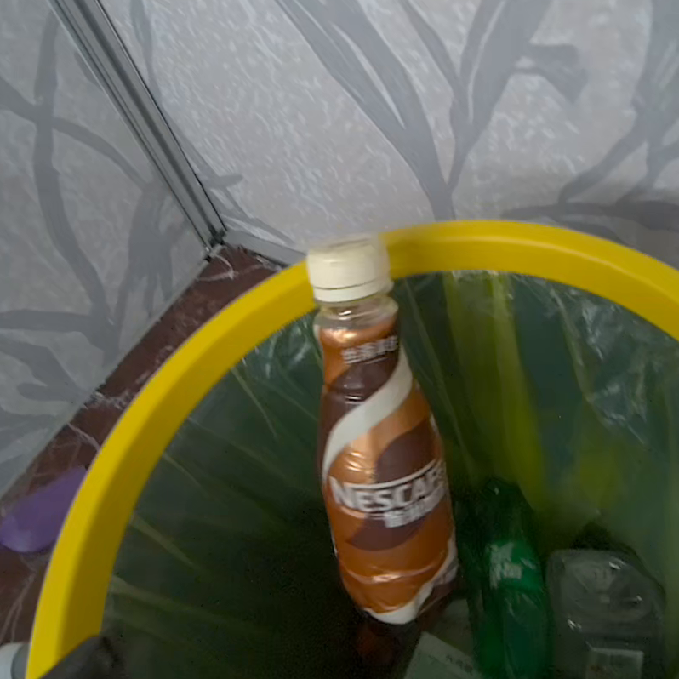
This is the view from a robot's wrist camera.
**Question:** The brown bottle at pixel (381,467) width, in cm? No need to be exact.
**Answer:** 5 cm

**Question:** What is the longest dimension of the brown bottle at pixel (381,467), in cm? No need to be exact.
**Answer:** 16 cm

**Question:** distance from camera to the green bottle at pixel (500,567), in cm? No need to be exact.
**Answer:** 33 cm

